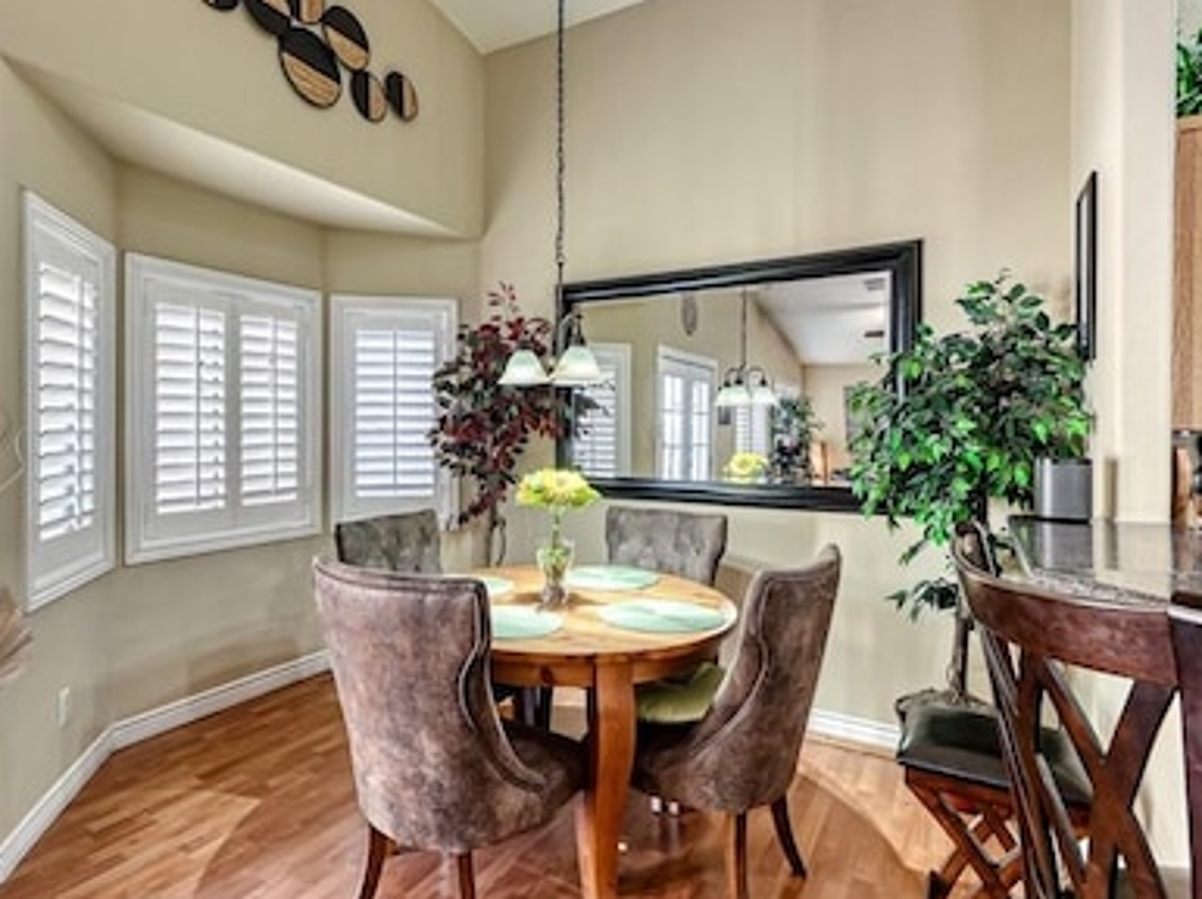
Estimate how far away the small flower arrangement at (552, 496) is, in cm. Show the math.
Edges: (521, 477), (597, 502)
Real size ≈ 28.0 cm
Apparent size = √((597 − 521)² + (502 − 477)²) = 80 px
Focal length ≈ 760 px
Distance from the camera = focal length × real size ÷ apparent size = 760 × 28.0 ÷ 80 = 266.0 cm
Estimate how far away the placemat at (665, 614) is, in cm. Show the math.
Edges: (600, 614), (731, 618)
Real size ≈ 41.7 cm
Apparent size = √((731 − 600)² + (618 − 614)²) = 131 px
Distance from the camera = focal length × real size ÷ apparent size = 760 × 41.7 ÷ 131 = 241.9 cm
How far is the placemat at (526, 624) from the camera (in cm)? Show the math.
Edges: (490, 622), (564, 622)
Real size ≈ 22.9 cm
Apparent size = 564 − 490 = 74 px
Distance from the camera = focal length × real size ÷ apparent size = 760 × 22.9 ÷ 74 = 235.2 cm
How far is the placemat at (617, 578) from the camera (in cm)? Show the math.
Edges: (565, 578), (658, 578)
Real size ≈ 36.8 cm
Apparent size = 658 − 565 = 93 px
Distance from the camera = focal length × real size ÷ apparent size = 760 × 36.8 ÷ 93 = 300.7 cm
